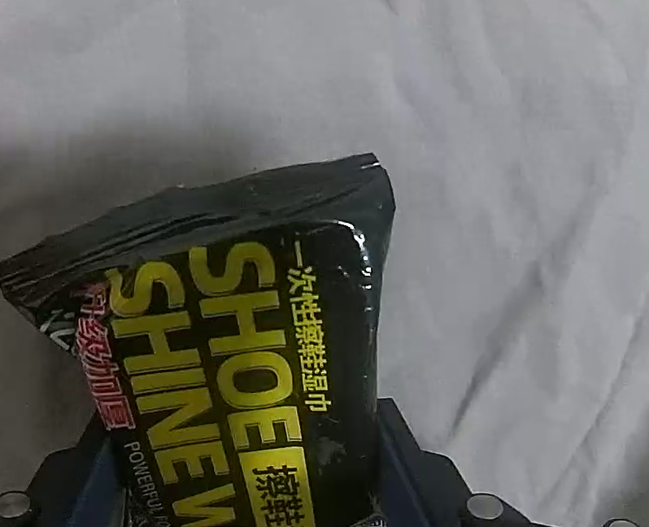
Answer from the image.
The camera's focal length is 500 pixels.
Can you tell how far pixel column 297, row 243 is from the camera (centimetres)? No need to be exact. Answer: around 8 centimetres
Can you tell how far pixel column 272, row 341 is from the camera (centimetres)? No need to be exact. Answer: around 8 centimetres
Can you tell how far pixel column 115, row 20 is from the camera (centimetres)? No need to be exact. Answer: around 12 centimetres
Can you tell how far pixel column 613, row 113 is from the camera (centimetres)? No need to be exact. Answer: around 14 centimetres
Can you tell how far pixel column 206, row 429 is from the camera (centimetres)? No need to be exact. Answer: around 9 centimetres
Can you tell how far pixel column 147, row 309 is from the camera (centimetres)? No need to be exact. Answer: around 8 centimetres
